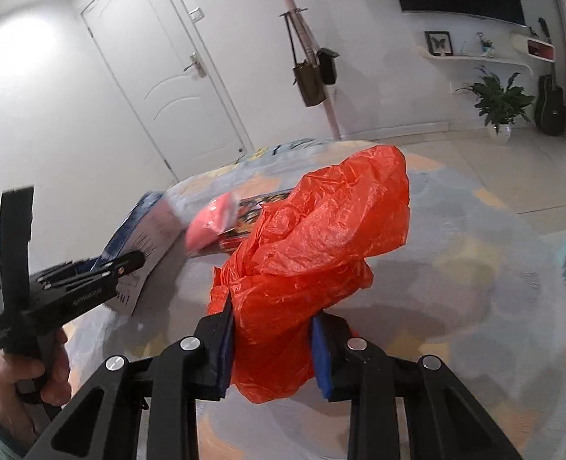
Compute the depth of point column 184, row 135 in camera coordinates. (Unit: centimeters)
~183.1 cm
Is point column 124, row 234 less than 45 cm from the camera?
yes
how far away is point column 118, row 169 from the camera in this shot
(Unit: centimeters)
~155.2 cm
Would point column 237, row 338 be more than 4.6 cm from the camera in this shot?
yes
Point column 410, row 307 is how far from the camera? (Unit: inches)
~6.0 in
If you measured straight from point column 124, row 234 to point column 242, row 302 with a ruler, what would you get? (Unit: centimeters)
~19.5 cm
